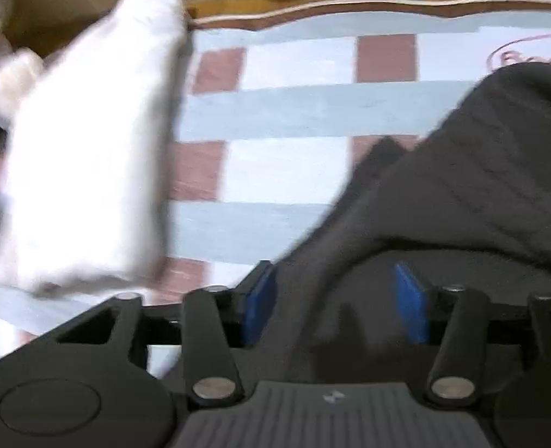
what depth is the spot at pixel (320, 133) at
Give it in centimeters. Around 41 cm.
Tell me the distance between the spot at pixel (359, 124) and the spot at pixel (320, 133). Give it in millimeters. It's about 41 mm.
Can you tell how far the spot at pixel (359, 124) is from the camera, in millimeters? It's 399 mm away.
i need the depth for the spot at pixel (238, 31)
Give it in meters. The camera is 0.48 m from the spot at pixel (238, 31).
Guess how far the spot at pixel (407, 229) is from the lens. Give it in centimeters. Its depth is about 30 cm.
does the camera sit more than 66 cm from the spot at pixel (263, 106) no
